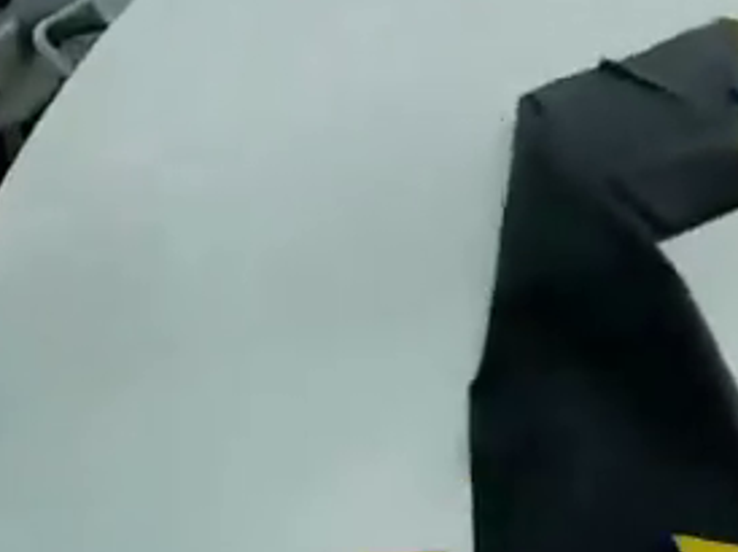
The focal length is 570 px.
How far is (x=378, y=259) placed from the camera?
0.738 feet

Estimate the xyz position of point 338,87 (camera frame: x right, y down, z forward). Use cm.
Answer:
(-2.4, -11.3, 33.7)

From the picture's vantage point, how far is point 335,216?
0.816 ft

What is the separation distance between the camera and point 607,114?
265 mm

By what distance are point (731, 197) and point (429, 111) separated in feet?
0.530

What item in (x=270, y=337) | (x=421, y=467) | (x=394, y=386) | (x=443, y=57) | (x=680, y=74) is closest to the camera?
(x=421, y=467)

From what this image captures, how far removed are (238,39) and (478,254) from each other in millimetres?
331

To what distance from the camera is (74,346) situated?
0.229 metres

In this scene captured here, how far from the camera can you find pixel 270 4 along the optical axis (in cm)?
49.9

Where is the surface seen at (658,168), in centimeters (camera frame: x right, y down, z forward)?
(12.5, -4.9, 22.5)

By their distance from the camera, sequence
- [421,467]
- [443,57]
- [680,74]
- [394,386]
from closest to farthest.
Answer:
[421,467]
[394,386]
[680,74]
[443,57]

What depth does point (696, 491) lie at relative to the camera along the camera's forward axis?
0.132m

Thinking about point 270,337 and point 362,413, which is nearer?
point 362,413

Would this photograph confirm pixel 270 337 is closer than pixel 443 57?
Yes

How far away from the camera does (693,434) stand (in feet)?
0.467

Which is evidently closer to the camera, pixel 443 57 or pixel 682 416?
pixel 682 416

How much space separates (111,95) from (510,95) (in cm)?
32.2

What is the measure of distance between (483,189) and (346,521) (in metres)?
0.151

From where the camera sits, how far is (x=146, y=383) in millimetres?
206

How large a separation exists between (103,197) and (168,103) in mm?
102

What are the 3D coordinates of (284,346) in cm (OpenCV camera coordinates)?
(-3.1, 2.4, 20.4)

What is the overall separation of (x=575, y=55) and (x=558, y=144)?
120 mm

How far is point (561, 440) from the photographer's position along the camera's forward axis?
155 mm
